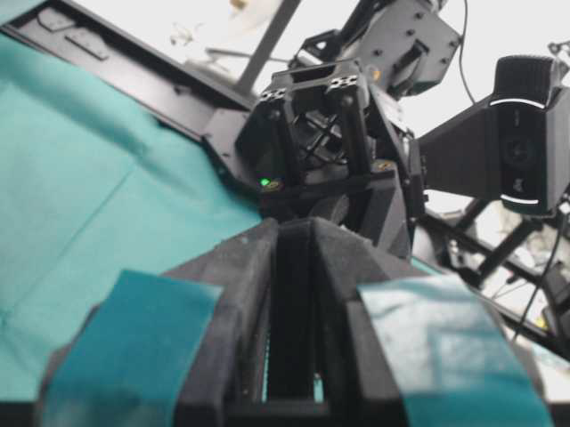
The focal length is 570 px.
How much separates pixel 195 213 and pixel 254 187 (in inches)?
3.56

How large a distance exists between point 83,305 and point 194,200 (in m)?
0.203

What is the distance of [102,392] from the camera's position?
0.214 ft

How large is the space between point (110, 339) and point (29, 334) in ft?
1.254

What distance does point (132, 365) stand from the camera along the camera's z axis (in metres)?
0.069

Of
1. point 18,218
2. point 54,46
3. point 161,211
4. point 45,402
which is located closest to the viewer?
point 45,402

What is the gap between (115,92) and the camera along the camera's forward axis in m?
0.686

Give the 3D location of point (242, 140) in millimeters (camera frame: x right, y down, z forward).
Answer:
(-59, -58, 718)

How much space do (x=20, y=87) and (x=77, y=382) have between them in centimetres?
63.1

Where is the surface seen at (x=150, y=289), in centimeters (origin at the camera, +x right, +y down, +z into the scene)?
(-2.1, 1.5, 8.6)

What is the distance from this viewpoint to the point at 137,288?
86mm

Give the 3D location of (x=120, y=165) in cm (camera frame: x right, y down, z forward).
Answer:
(-18.0, -2.3, 61.1)

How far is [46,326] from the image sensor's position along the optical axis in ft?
1.378

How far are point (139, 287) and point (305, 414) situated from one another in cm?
3.2

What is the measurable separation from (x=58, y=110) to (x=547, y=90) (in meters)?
0.506

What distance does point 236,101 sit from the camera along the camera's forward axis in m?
0.839

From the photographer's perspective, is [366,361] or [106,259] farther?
[106,259]

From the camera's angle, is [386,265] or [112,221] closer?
[386,265]

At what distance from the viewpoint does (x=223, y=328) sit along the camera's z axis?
0.255 ft

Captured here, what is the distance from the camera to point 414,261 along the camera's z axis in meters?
0.764

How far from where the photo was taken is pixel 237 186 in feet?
2.226

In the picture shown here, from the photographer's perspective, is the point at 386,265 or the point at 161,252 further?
the point at 161,252

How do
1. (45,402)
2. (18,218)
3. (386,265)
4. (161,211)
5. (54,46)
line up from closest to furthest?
1. (45,402)
2. (386,265)
3. (18,218)
4. (161,211)
5. (54,46)
